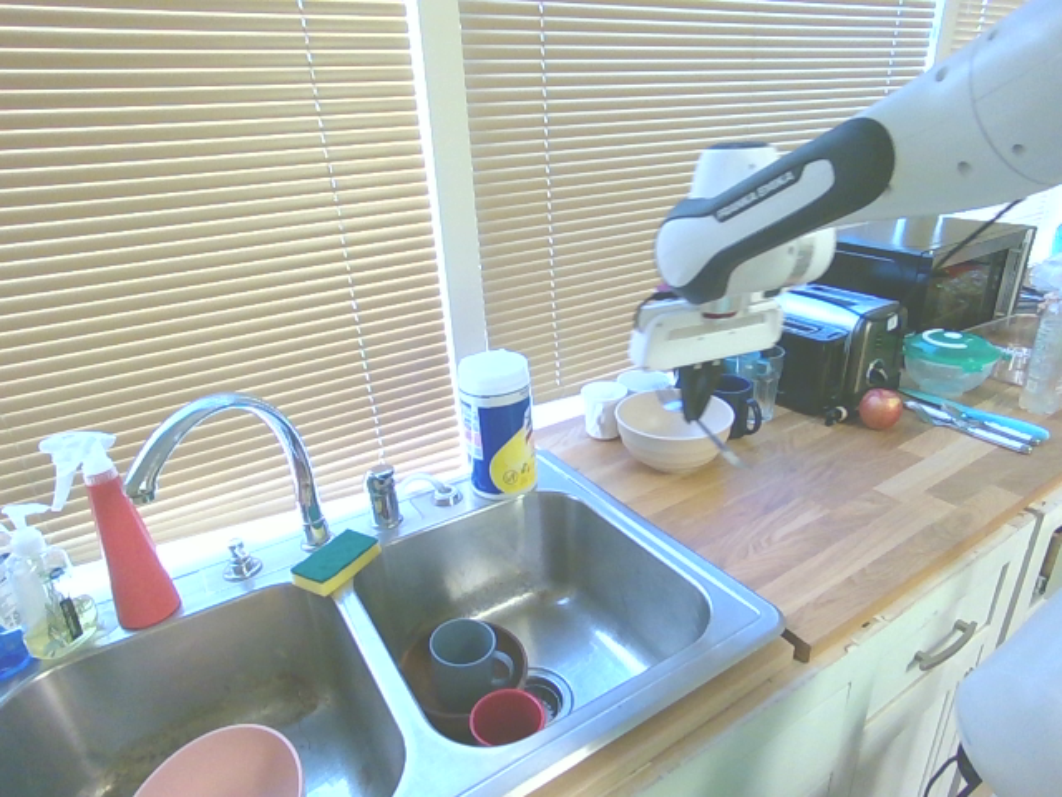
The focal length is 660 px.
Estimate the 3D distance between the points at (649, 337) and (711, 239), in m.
0.198
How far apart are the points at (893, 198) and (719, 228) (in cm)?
14.7
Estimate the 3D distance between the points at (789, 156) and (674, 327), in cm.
29.1
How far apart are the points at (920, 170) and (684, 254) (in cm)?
21.1
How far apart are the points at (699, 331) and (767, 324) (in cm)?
9.6
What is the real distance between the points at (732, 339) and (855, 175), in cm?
36.3
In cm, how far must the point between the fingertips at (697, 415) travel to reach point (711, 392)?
4.4
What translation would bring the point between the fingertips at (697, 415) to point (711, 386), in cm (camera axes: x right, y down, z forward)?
0.8, -4.0, -3.6
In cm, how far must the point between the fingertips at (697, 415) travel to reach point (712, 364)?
8.6
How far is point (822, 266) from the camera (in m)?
0.642
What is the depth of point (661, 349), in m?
0.781
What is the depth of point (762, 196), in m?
0.527
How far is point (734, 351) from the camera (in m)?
0.820
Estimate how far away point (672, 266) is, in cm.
63.0
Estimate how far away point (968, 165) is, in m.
0.419
